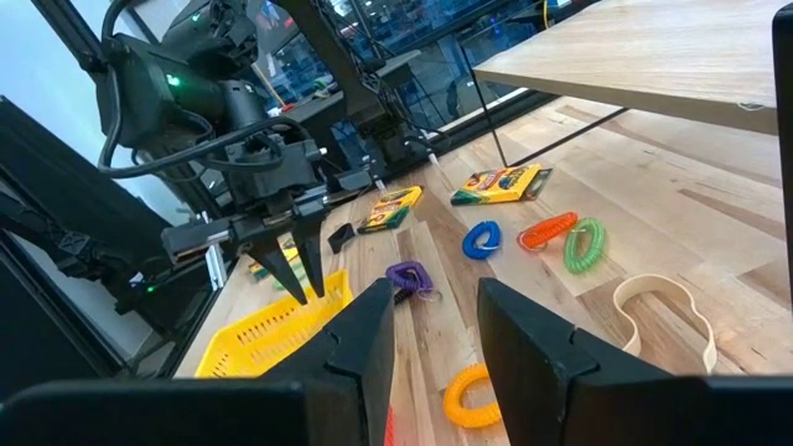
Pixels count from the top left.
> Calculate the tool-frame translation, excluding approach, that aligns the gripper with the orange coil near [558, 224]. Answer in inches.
Right 5 in; down 3 in.
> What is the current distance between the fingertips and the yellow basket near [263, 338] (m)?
0.35 m.
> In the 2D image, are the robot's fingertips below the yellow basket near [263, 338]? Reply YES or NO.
NO.
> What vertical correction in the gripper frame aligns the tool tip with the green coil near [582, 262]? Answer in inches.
Down 3 in.
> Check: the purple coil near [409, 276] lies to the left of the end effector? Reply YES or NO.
YES.
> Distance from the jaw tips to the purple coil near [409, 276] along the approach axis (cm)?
28 cm.
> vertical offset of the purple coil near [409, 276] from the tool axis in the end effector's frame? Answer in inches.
Down 6 in.
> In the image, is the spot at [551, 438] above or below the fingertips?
Below.
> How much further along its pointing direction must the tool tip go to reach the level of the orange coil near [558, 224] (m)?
0.26 m.
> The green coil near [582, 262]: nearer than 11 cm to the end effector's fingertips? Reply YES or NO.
NO.
